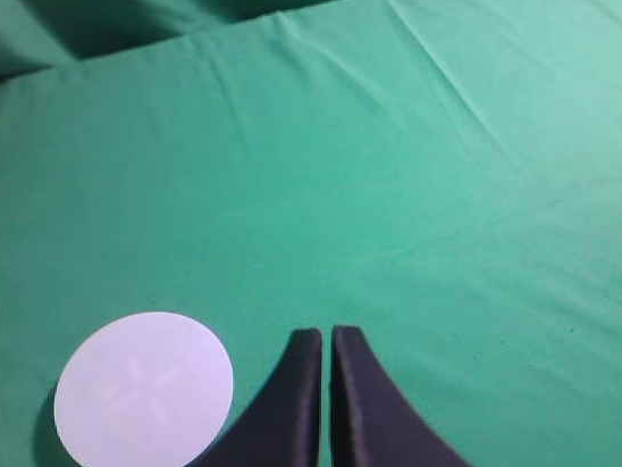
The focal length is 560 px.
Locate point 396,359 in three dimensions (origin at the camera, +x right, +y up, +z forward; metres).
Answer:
(0.061, -0.090, 0.401)

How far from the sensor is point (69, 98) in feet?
1.931

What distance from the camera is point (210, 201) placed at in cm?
49.7

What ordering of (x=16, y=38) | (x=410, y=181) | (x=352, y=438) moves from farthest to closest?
(x=16, y=38) → (x=410, y=181) → (x=352, y=438)

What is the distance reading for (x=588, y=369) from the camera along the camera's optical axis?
0.388 m

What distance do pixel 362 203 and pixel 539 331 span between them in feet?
0.568

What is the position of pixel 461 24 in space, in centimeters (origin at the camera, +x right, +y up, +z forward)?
(16.8, 23.4, 62.2)

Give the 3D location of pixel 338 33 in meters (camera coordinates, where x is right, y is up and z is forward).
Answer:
(0.031, 0.225, 0.625)

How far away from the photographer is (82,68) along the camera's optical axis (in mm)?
617

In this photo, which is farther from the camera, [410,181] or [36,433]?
[410,181]

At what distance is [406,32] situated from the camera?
62.0 centimetres

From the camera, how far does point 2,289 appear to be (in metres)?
0.455

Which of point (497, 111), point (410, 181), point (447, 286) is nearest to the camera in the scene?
point (447, 286)

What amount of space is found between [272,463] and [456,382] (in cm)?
34.3

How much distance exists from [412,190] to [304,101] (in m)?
0.155

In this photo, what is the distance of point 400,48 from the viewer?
605mm

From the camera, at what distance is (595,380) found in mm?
384

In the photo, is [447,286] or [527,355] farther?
[447,286]

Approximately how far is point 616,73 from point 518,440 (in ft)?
1.290

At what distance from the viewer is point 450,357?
40.0cm

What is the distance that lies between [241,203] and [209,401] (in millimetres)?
176

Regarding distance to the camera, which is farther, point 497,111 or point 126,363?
point 497,111

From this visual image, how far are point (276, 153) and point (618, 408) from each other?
340mm
